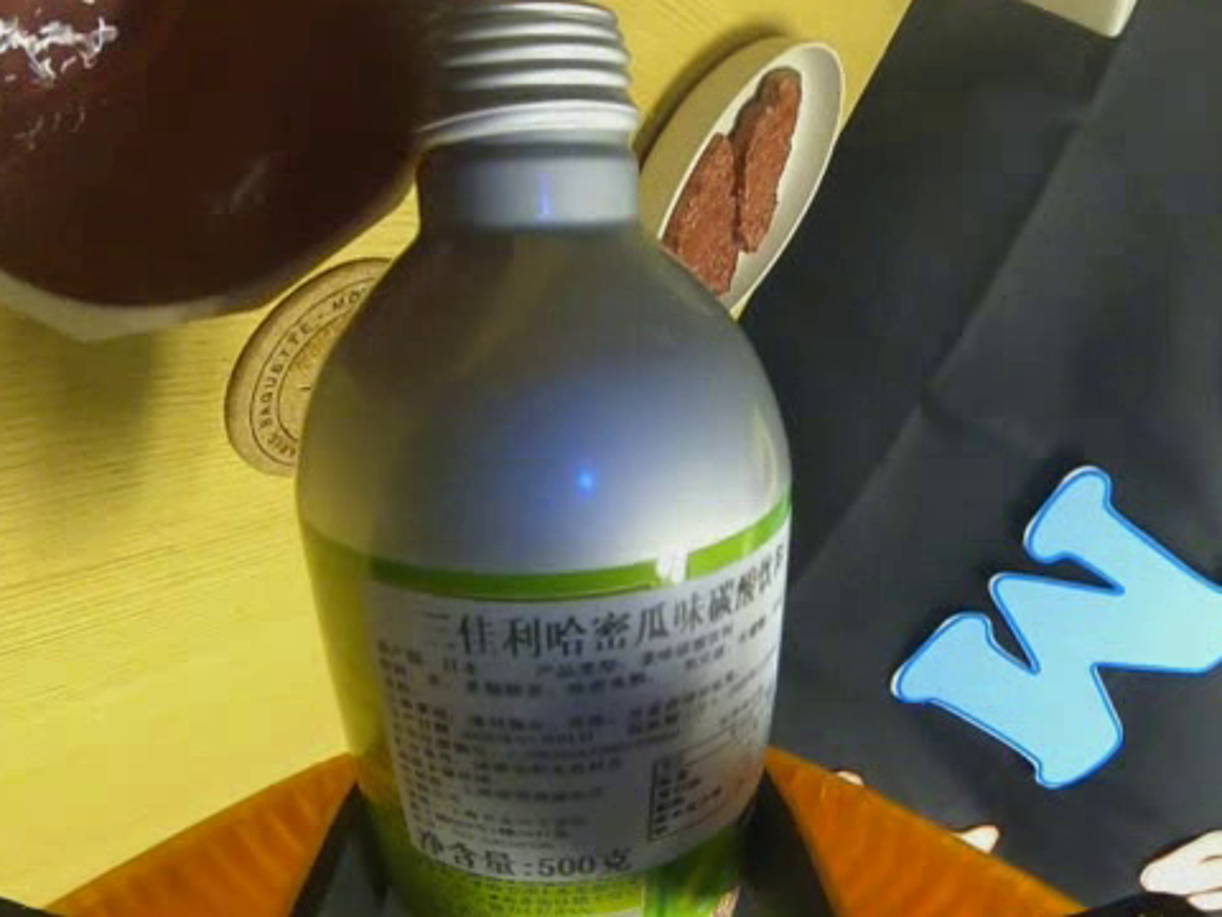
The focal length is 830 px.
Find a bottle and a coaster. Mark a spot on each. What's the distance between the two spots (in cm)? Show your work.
Bottle: pixel (548, 503), depth ≈ 8.1 cm
Coaster: pixel (281, 373), depth ≈ 29.4 cm
Offset in the image plane ≈ 11.1 cm
Depth offset = 29.4 - 8.1 = 21.3 cm
Distance = √(offset in the image plane² + depth offset²) = √(11.1² + 21.3²) = 24.0 cm
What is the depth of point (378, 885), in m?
0.120
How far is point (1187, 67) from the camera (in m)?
0.515
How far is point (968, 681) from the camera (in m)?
0.736
